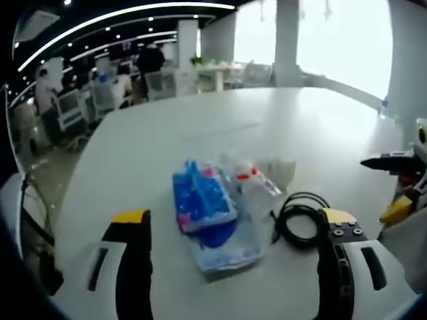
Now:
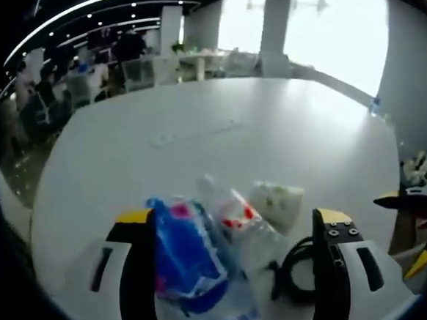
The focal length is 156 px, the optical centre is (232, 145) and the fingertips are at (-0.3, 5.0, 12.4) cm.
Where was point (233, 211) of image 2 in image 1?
[244, 170]
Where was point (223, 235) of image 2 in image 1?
[236, 189]
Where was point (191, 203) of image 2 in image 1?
[215, 168]
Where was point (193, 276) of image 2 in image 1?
[211, 212]
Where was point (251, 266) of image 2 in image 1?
[255, 212]
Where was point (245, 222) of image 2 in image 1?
[252, 175]
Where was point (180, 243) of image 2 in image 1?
[205, 190]
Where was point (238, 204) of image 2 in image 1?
[247, 167]
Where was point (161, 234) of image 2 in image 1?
[193, 183]
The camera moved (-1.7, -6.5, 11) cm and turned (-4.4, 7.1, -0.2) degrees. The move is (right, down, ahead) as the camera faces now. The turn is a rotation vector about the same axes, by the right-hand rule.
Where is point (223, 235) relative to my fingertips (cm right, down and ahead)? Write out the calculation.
Match in image 1: (236, 189)
Lens distortion: too large to triangulate
Depth: about 19.8 cm
Right of the camera: about -1.4 cm
Down from the camera: about 13.1 cm
Offset = (right, down, depth) - fingertips = (-1.4, 13.1, 19.8) - (-0.3, 5.0, 12.4) = (-1.1, 8.1, 7.4) cm
Would the fingertips close on that exact spot? no
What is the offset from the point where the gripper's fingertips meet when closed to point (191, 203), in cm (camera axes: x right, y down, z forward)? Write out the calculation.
Match in image 1: (215, 168)
Lens distortion: too large to triangulate
Depth: about 22.0 cm
Right of the camera: about -6.4 cm
Down from the camera: about 9.0 cm
Offset = (right, down, depth) - fingertips = (-6.4, 9.0, 22.0) - (-0.3, 5.0, 12.4) = (-6.1, 4.0, 9.6) cm
Would the fingertips close on that exact spot? no
